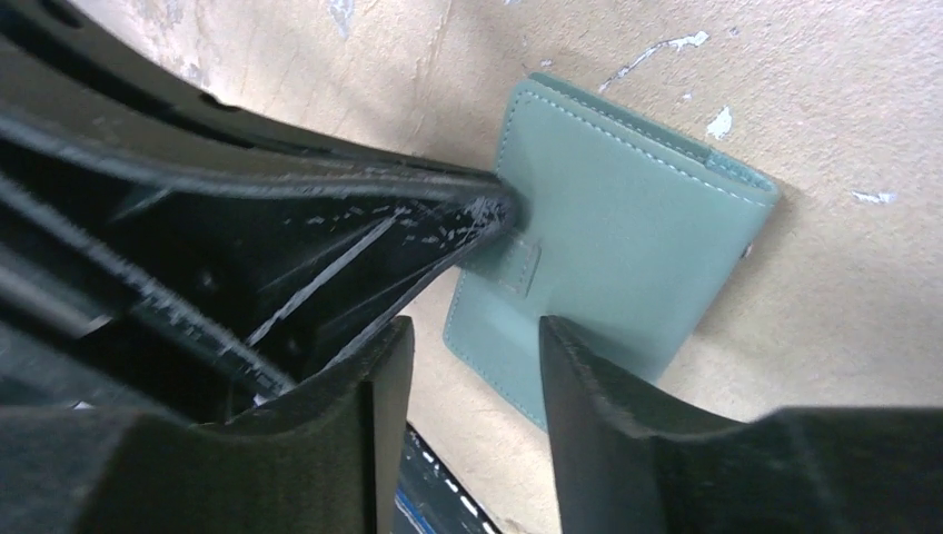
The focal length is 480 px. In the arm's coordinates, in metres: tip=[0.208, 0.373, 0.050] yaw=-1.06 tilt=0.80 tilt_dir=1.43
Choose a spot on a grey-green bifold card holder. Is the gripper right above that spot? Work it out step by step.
Grey-green bifold card holder: pixel (646, 208)
Where the gripper would land: (510, 302)
Offset right in the image ≈ 0.041 m
Offset up in the image ≈ 0.041 m
Image right, in the arm's axes = (cos(yaw), sin(yaw)) = (cos(-1.06), sin(-1.06)) = (0.489, -0.872)
Image up, in the arm's axes = (-sin(yaw), cos(yaw)) = (0.872, 0.489)
Move = offset right · image right + offset up · image up = 0.041 · (0.489, -0.872) + 0.041 · (0.872, 0.489) = (0.056, -0.016) m
Goal = tip + move = (0.208, 0.373) + (0.056, -0.016) = (0.264, 0.357) m
Length of the move = √(0.056² + (-0.016)²) = 0.058 m
Lined up (within 0.02 m)? 0.058 ≥ 0.02, so no
